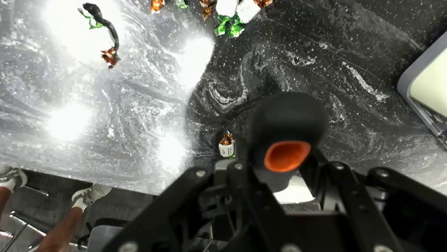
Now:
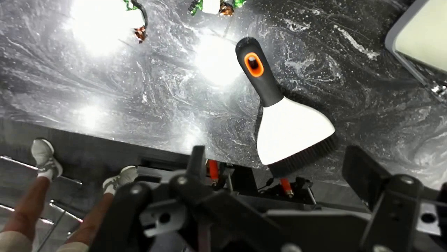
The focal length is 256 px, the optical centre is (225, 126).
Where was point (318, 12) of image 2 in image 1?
[326, 46]
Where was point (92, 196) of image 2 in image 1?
[59, 209]
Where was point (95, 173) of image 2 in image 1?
[65, 184]
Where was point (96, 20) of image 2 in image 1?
[49, 37]
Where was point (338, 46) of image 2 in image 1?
[345, 85]
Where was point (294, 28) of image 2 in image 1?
[296, 63]
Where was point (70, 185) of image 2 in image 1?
[34, 196]
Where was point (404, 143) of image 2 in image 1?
hidden
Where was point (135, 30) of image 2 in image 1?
[103, 52]
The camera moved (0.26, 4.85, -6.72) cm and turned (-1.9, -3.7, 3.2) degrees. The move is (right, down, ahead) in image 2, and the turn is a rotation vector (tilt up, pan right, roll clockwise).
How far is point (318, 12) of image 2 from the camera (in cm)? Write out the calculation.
Match in image 1: (326, 46)
Lens distortion: small
Without the rotation = (326, 46) rotated by (1.9, 3.7, -3.2) degrees = (342, 28)
Parallax in x = 342 − 318 = 24 px
Pixels from centre = 342 − 225 = 117 px
Depth = (focal length × move right − pixels from centre × move ahead) ÷ parallax = (256 × 0.26 − 117 × (-6.72)) ÷ 24 = (66.56 − (-786.24)) ÷ 24 = 852.8 ÷ 24 = 35.5 cm
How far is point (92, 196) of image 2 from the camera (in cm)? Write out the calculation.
Match in image 1: (59, 209)
Lens distortion: small
Without the rotation = (59, 209) rotated by (1.9, 3.7, -3.2) degrees = (87, 205)
Parallax in y = 205 − 196 = 9 px, too small to triangulate
Depth by eye ≈ 203.0 cm
